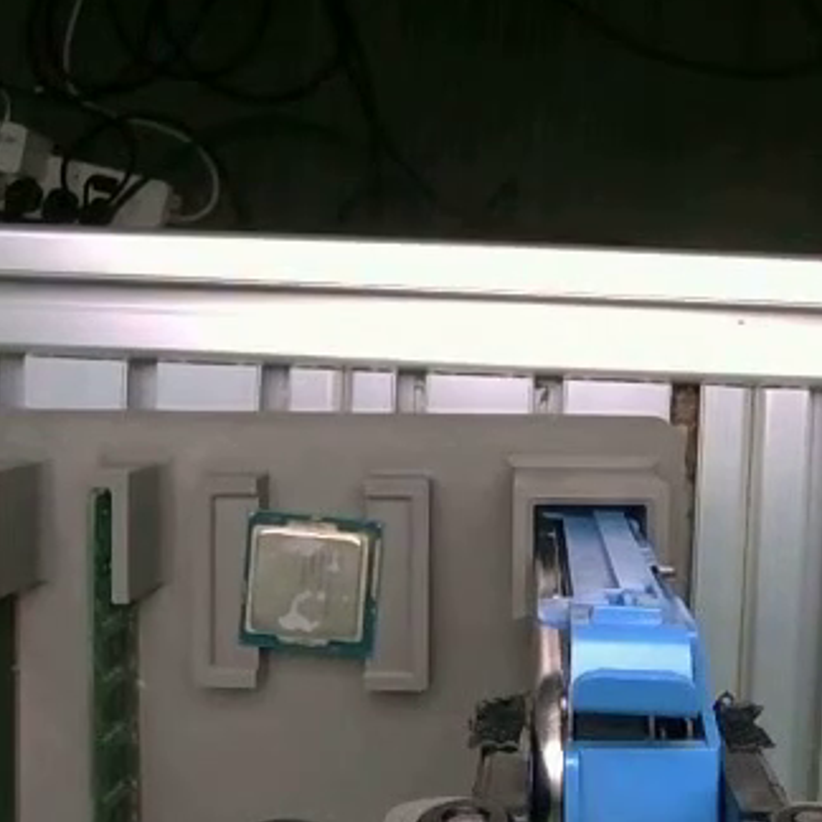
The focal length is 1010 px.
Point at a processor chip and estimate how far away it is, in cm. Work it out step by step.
Location: (310, 567)
Endpoints: (305, 646), (316, 517)
Size in the image = sqrt((316 - 305)^2 + (646 - 517)^2) = 129 px
True size: about 3.5 cm
Distance = focal length * true size / size in the image = 1010 * 3.5 / 129 = 27.4 cm
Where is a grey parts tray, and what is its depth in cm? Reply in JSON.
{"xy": [254, 737], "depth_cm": 28.4}
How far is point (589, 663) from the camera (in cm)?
14.4
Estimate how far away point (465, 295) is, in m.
0.29
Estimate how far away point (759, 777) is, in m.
0.13
